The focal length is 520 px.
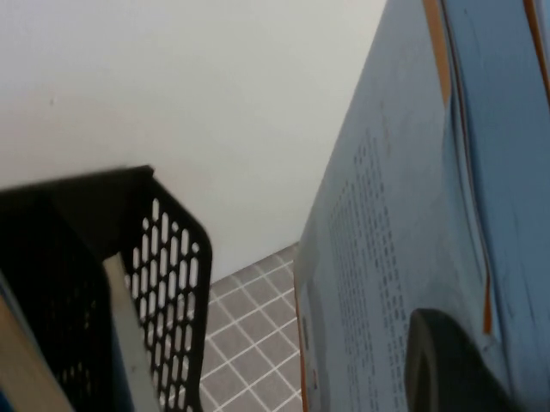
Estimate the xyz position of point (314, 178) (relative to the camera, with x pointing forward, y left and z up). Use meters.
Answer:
(0.702, -0.058, 0.046)

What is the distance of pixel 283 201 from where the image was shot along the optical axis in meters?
0.68

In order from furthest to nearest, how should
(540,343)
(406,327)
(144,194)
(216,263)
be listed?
1. (216,263)
2. (144,194)
3. (406,327)
4. (540,343)

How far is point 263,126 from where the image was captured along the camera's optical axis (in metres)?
0.53

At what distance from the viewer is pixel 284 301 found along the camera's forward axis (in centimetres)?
84.6

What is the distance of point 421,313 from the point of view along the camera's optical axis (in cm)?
10.5

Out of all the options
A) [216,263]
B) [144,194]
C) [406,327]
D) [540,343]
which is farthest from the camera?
[216,263]

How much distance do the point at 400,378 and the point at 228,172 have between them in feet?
1.41

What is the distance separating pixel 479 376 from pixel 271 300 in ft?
2.51

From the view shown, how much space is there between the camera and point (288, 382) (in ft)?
2.35

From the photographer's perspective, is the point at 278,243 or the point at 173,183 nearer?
the point at 173,183

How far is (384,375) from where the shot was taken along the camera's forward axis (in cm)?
13.5

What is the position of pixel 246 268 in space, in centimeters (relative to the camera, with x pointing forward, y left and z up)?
(76.0, 3.7, -8.1)

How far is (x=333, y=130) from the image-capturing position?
0.65 m

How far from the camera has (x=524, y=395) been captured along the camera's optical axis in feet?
0.25

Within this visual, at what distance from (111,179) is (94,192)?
0.055 feet

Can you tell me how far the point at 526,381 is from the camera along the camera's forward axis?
0.08 metres

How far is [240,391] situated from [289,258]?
23.2cm

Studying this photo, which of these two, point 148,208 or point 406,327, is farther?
point 148,208

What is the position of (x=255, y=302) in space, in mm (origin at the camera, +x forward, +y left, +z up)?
(818, 25, -142)

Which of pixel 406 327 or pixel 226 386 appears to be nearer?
pixel 406 327
